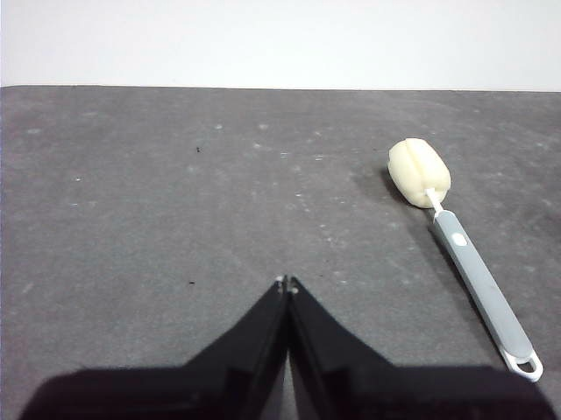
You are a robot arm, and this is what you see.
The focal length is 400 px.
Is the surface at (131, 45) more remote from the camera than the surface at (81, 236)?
yes
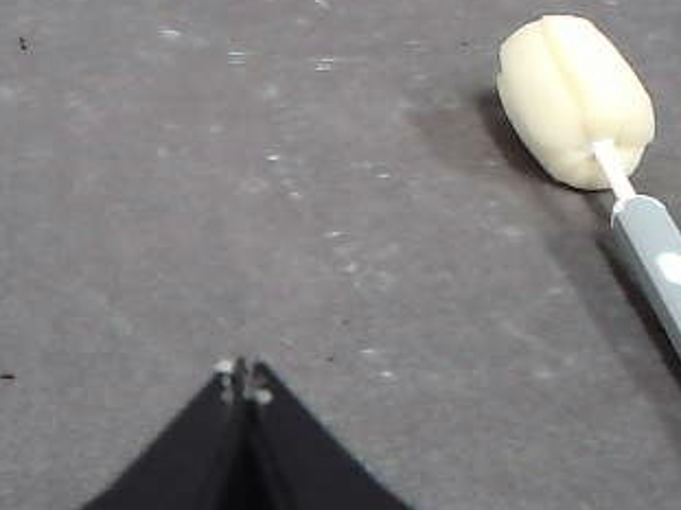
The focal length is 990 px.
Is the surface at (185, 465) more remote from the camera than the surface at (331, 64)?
no
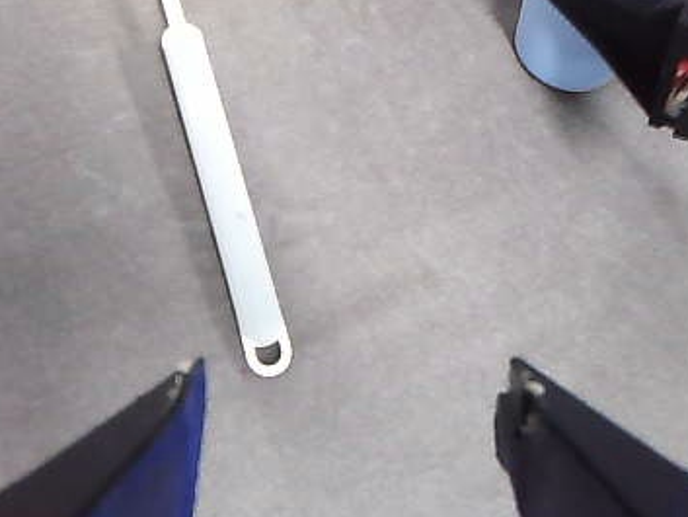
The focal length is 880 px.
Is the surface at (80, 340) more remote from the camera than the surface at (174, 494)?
yes
